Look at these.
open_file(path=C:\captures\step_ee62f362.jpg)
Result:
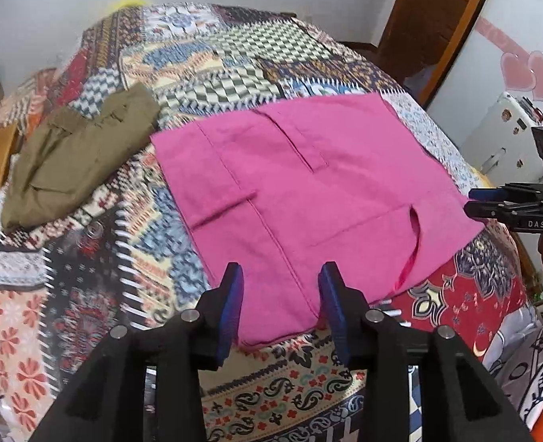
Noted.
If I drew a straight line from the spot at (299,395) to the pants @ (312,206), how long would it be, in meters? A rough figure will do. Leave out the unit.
0.12
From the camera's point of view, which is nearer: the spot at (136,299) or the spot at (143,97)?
spot at (136,299)
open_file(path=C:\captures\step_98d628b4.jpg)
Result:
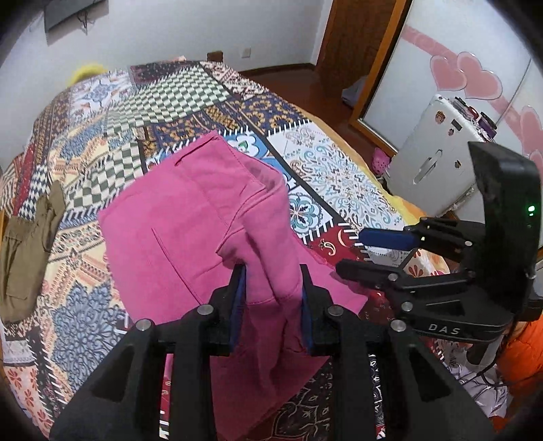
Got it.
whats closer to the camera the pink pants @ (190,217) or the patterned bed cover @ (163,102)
pink pants
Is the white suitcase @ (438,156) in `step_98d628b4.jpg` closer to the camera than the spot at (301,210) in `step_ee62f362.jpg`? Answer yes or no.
No.
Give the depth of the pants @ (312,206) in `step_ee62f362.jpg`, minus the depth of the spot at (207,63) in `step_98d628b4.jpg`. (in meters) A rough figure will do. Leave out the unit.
-0.28
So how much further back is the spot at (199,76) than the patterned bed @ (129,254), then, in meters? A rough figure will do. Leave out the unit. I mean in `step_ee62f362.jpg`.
0.17
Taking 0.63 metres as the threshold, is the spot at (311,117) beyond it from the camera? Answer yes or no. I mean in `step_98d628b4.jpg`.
No.
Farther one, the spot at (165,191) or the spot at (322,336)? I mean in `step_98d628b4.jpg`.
spot at (165,191)
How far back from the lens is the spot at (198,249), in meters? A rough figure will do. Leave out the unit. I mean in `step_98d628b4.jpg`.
0.15
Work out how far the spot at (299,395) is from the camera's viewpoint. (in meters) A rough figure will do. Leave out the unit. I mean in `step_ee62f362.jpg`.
0.10
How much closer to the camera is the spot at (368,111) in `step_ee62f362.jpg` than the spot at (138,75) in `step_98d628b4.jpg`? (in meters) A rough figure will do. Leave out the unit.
0.09
